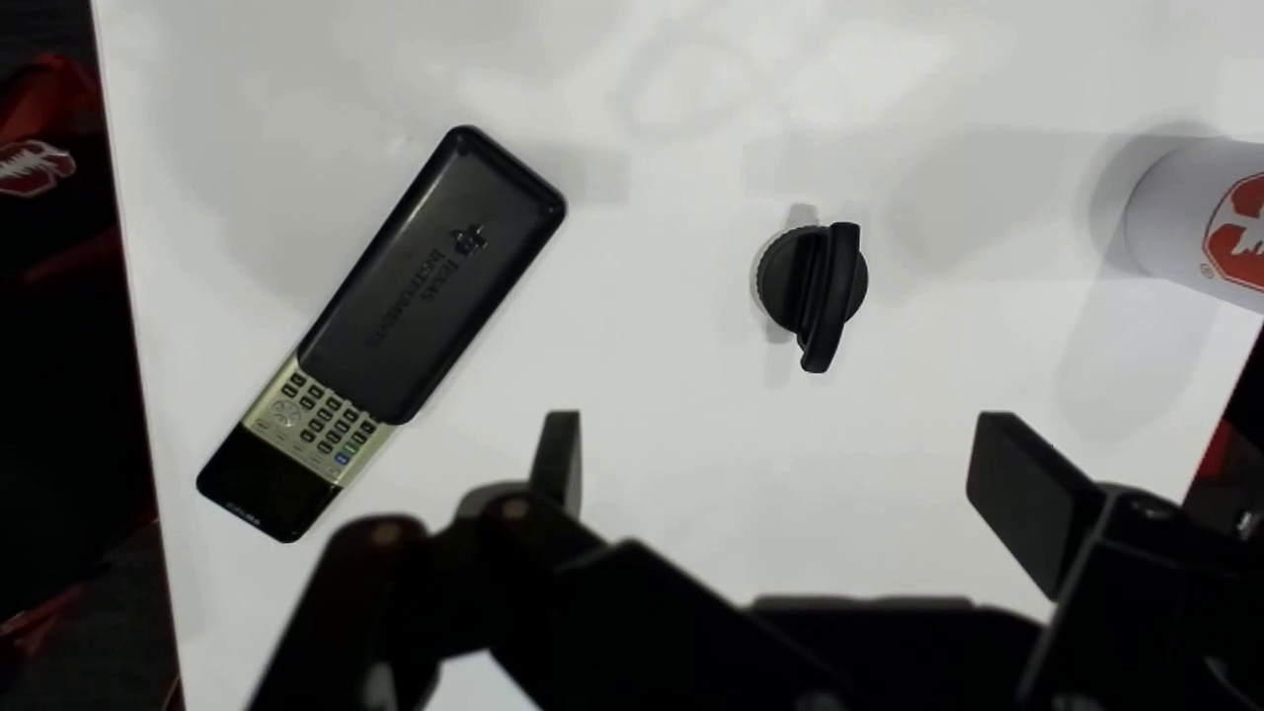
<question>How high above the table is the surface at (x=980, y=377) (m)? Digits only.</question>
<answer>0.000</answer>
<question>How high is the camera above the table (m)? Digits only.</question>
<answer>0.462</answer>
